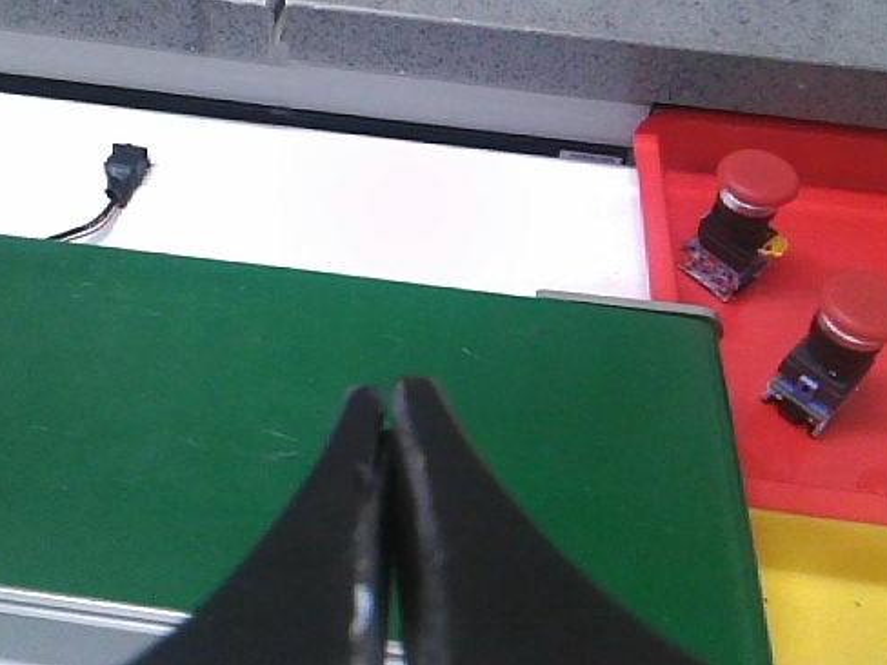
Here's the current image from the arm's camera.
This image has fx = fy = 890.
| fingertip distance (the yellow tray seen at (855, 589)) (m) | 0.339 |
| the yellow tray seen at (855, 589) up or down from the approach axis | down |
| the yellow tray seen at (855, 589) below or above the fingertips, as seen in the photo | below |
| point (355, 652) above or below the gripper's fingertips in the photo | below |
